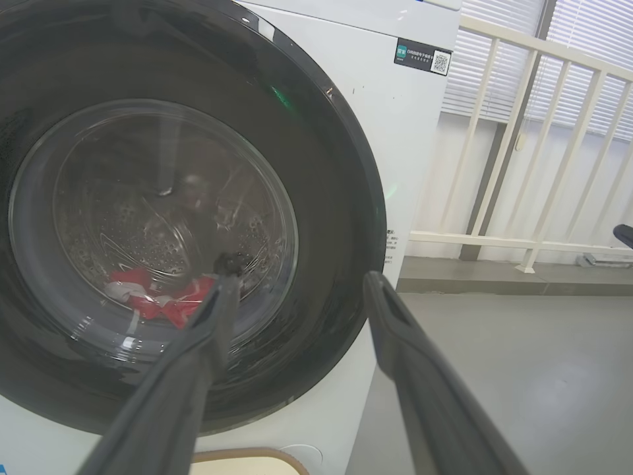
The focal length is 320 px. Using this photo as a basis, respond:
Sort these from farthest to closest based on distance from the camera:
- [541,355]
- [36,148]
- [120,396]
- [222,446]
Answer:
[541,355], [222,446], [120,396], [36,148]

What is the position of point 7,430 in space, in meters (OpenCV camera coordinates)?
(-0.397, 0.250, 0.377)

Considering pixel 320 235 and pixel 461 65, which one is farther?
pixel 461 65

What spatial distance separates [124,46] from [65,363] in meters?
0.35

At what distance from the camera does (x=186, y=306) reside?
1.499 ft

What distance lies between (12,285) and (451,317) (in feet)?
4.21

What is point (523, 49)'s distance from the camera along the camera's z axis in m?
1.25

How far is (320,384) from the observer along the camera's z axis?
471mm

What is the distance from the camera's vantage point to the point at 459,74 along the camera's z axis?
127.4 centimetres

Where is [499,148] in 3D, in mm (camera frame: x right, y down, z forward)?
(815, -395, 1450)

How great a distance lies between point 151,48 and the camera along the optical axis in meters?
0.26

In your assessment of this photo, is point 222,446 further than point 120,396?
Yes

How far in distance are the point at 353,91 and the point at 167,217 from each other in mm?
273

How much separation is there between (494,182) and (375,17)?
1.38 m

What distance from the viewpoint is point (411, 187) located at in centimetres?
39.6

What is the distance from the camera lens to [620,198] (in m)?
1.65

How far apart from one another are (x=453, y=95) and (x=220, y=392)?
53.99 inches

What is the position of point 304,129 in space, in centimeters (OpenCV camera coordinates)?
(-1.1, -10.4, 30.7)

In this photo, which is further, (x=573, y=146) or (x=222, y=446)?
(x=573, y=146)

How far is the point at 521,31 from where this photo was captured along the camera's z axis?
4.030 feet

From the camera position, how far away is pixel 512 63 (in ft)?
4.17

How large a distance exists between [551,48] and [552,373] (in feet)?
3.90

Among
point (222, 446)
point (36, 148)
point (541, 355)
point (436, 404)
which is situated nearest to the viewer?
point (436, 404)
